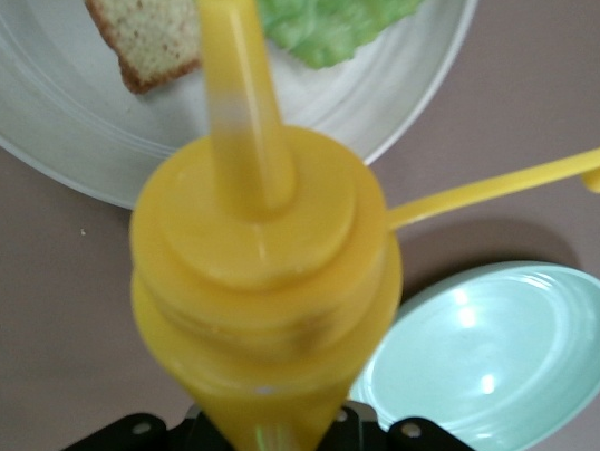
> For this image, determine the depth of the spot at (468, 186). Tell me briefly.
22.3 cm or so.
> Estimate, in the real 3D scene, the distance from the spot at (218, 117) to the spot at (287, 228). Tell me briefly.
Looks like 1.9 cm.
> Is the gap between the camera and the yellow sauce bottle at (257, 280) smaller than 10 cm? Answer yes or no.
yes
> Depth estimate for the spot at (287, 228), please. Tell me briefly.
The camera is 6.6 cm from the spot at (287, 228).
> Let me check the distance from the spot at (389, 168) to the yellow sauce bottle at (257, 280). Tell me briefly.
It's about 16.7 cm.
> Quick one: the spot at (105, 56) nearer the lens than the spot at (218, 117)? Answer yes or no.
no
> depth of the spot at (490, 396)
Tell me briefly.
It's 32.3 cm away.
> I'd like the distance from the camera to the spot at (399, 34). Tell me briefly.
Close to 17.7 cm.
